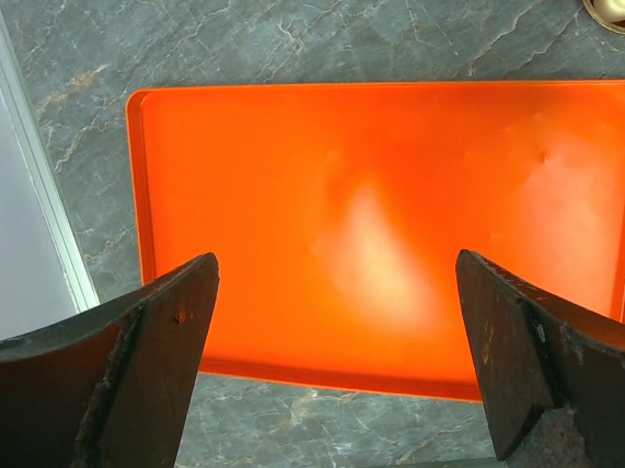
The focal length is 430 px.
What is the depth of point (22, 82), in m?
0.31
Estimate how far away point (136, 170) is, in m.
0.30
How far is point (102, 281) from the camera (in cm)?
32.8
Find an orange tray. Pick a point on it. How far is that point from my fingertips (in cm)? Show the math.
Where the fingertips would meet: at (336, 260), depth ≈ 14.9 cm
Orange tray: at (336, 197), depth ≈ 28.2 cm
Forward = object depth - fingertip depth = 28.2 - 14.9 = 13.3 cm
Right of the fingertips ≈ -0.1 cm
Down from the fingertips ≈ -2.5 cm
Straight-line distance = sqrt(forward^2 + right^2 + down^2) = sqrt(13.3^2 + (-0.1)^2 + (-2.5)^2) = 13.5 cm
